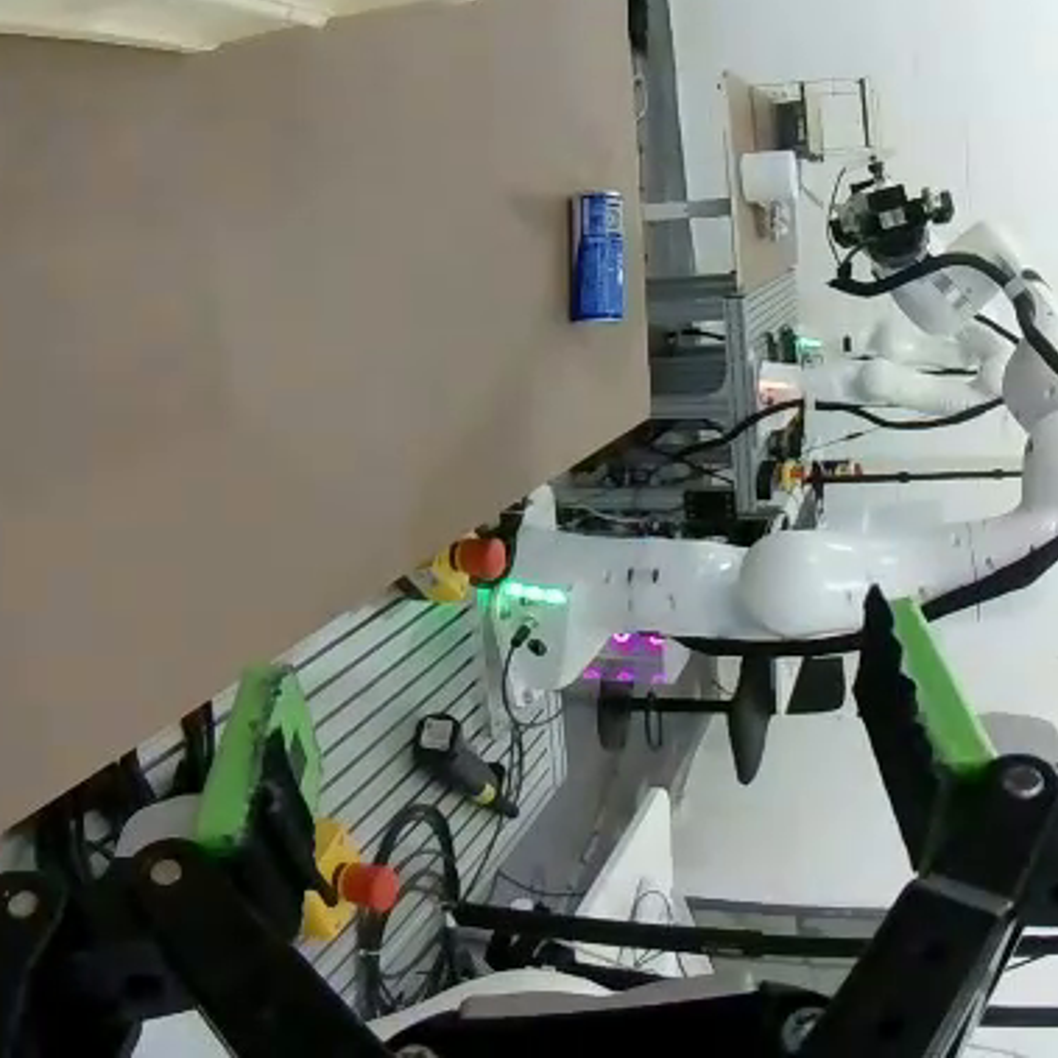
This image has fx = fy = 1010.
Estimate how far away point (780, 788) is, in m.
4.146
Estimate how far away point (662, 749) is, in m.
4.262
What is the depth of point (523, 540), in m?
1.192
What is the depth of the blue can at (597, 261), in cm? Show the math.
Actual size ≈ 13.2 cm
Edges: (597, 194), (597, 322)
Size in the image = 322 - 194 = 128 px
Depth = focal length * actual size / size in the image = 1010 * 13.2 / 128 = 104.2 cm
